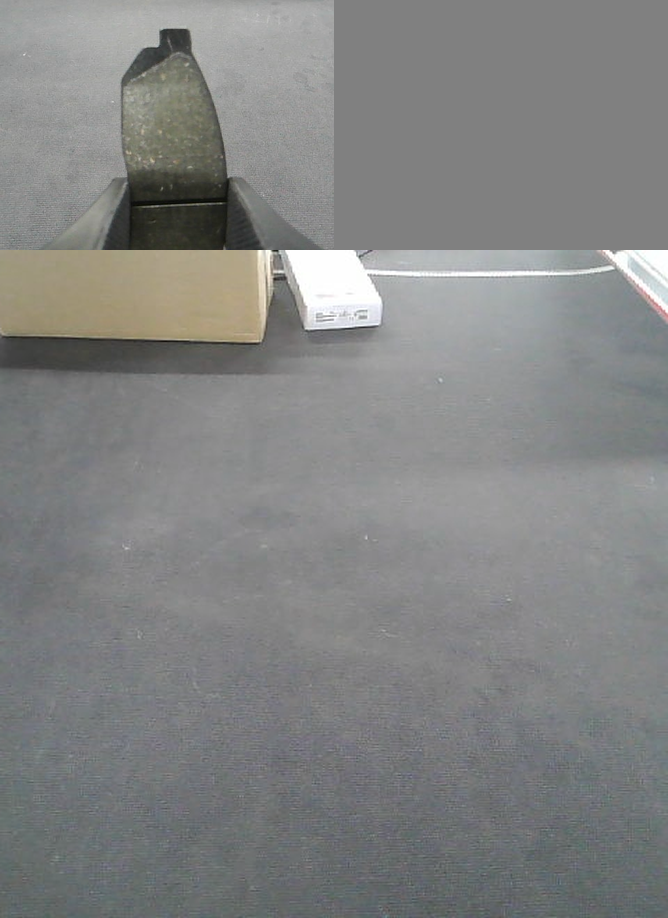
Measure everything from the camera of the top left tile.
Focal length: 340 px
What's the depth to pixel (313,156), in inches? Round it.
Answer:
roughly 16 inches
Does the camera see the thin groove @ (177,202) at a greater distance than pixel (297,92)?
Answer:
no
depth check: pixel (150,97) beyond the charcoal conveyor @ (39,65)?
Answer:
no
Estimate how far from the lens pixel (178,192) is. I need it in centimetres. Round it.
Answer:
roughly 11 centimetres
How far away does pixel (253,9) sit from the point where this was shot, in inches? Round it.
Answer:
roughly 25 inches
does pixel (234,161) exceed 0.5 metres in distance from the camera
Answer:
no
